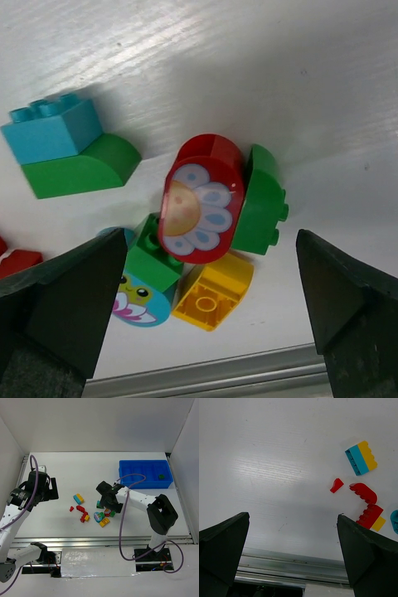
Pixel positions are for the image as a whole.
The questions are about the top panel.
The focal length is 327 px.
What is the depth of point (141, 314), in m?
0.20
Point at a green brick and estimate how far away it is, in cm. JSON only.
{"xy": [261, 204], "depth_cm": 15.4}
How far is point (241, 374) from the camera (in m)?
0.29
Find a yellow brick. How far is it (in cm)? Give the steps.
Position in the image: (214, 290)
Endpoints: (186, 276), (239, 302)
Size in the image = sqrt((239 - 186)^2 + (302 - 276)^2) = 59 px
Real size: about 3.7 cm
Distance from the camera = focal length * real size / size in the image = 327 * 3.7 / 59 = 20.5 cm
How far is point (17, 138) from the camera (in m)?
0.15
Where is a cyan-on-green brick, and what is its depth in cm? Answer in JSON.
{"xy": [66, 152], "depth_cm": 14.9}
